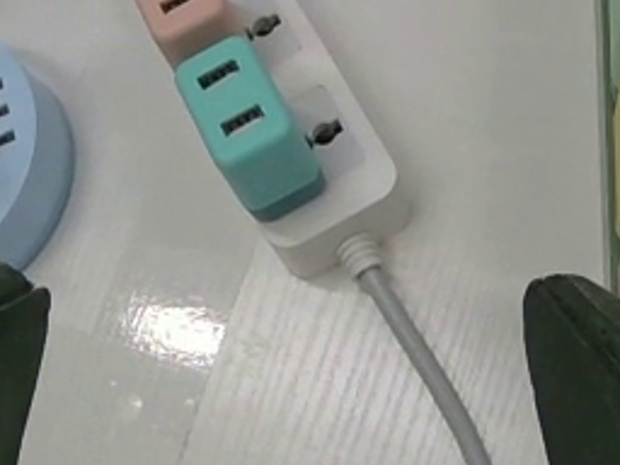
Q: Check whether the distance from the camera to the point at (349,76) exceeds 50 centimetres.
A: No
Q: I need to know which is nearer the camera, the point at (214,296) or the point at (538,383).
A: The point at (538,383)
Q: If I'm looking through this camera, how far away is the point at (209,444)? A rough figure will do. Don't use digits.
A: Thirty-two centimetres
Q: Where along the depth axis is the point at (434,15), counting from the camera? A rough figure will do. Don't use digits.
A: Thirty-five centimetres
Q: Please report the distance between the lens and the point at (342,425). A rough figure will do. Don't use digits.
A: Thirty-one centimetres
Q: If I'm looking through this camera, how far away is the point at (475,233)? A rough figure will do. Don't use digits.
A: Thirty-two centimetres
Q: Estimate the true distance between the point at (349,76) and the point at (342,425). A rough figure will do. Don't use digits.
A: Thirteen centimetres
